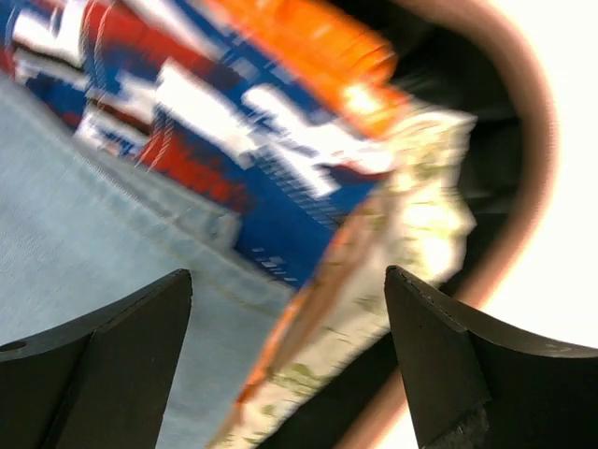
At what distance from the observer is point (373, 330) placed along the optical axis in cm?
20.6

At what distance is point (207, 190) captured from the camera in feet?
0.610

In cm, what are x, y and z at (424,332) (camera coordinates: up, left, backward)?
(-2.9, -3.4, -10.1)

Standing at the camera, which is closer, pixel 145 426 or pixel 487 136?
pixel 145 426

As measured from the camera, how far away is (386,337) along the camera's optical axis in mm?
215

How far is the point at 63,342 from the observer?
0.076 meters

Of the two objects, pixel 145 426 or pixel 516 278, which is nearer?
pixel 145 426

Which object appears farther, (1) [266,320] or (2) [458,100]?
(2) [458,100]

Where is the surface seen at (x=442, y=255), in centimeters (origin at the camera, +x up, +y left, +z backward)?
(-1.4, -7.0, -18.1)

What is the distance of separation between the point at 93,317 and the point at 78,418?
0.027 metres

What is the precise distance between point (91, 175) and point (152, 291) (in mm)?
98

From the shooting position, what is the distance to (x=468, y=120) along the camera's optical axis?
0.209m

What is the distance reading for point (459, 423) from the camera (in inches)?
3.13

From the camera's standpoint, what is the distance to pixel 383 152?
0.162 m

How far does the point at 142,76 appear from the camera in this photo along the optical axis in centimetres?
17.7

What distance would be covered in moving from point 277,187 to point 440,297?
92 millimetres

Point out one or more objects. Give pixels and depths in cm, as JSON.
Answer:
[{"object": "white printed cloth", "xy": [374, 271], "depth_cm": 19.9}]

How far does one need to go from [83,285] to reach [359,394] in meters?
0.166
